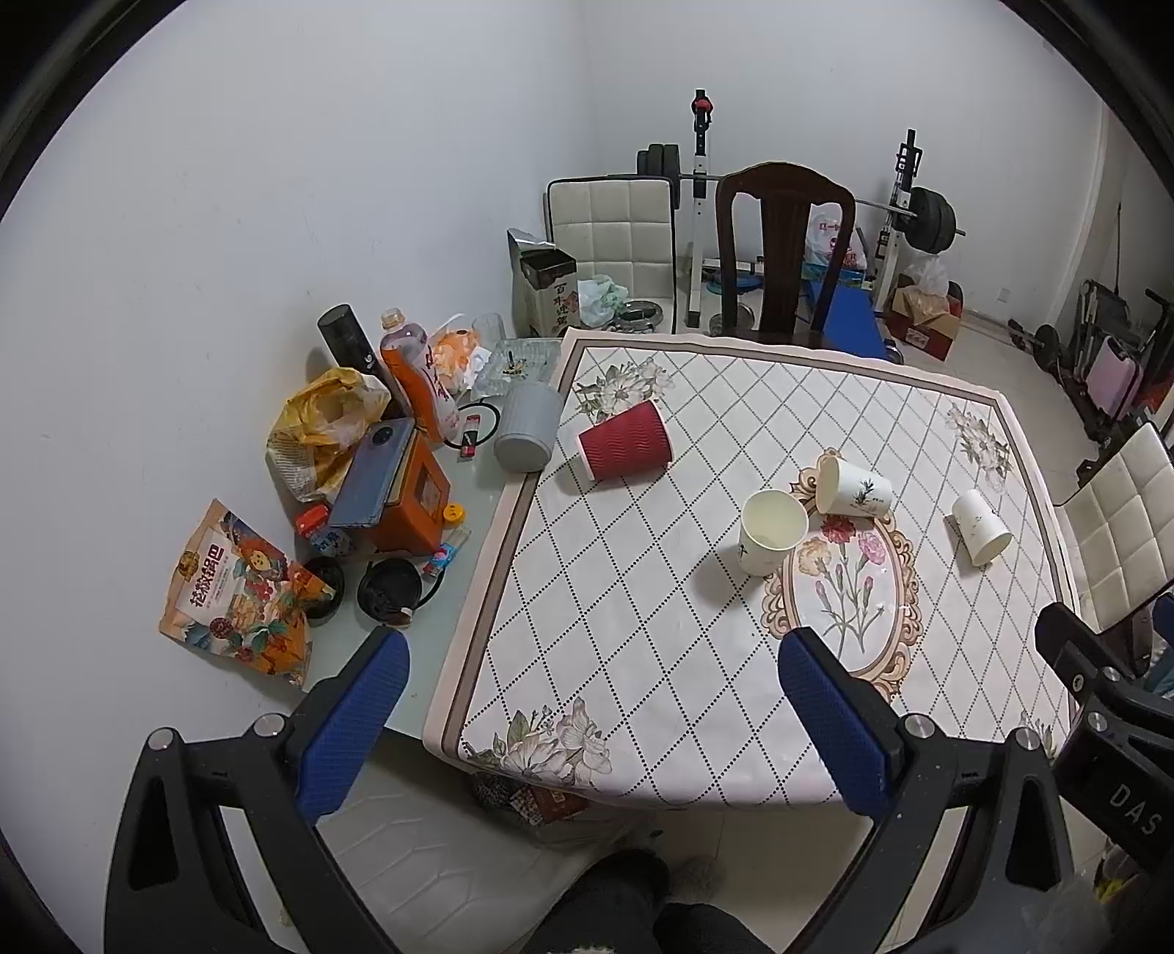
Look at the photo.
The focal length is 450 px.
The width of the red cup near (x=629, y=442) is 7.6 cm.
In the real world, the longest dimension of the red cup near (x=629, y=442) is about 11.2 cm.
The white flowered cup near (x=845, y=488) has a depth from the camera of 48.7 cm.
